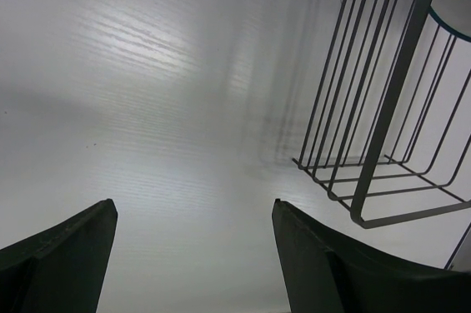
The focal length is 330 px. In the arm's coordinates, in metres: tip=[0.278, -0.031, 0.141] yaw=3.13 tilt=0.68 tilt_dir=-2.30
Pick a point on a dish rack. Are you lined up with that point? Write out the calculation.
Dish rack: pixel (410, 101)
Spot straight below the gripper: (116, 133)
Error right in the image ≈ 0.390 m
Error up in the image ≈ -0.006 m (measured parallel to the ground, though from here the point appears above the landing spot)
Image right, in the arm's axes = (cos(yaw), sin(yaw)) = (cos(3.13), sin(3.13)) = (-1.000, 0.012)
Image up, in the arm's axes = (-sin(yaw), cos(yaw)) = (-0.012, -1.000)
Move = error right × image right + error up × image up = 0.390 × (-1.000, 0.012) + (-0.006) × (-0.012, -1.000) = (-0.390, 0.011) m
Target = tip + move = (0.278, -0.031) + (-0.390, 0.011) = (-0.112, -0.020) m
Length of the move = √((-0.390)² + 0.011²) = 0.390 m
Lined up (within 0.02 m)? 0.390 ≥ 0.02, so no
